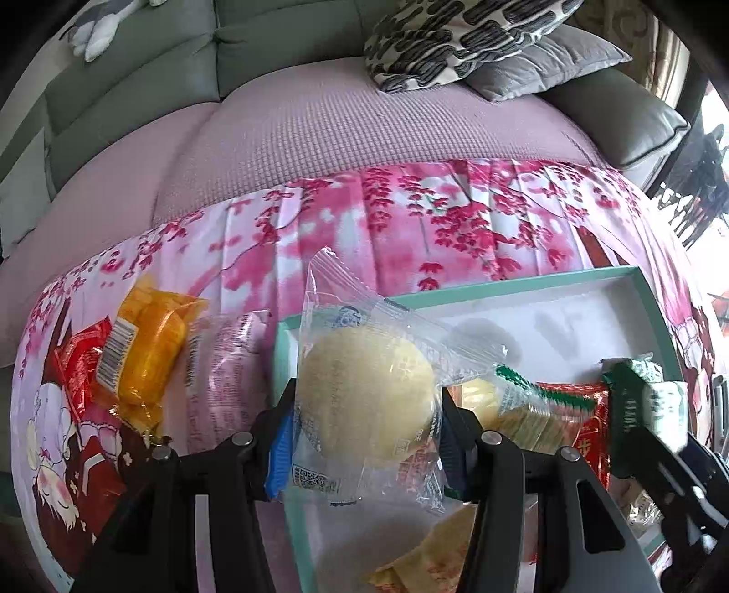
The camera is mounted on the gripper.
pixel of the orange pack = 146,346
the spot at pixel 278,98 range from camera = 0.343 m.
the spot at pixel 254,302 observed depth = 0.184 m.
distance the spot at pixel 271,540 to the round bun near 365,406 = 0.120 m.
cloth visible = Yes.
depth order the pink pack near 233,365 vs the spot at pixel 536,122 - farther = The spot at pixel 536,122.
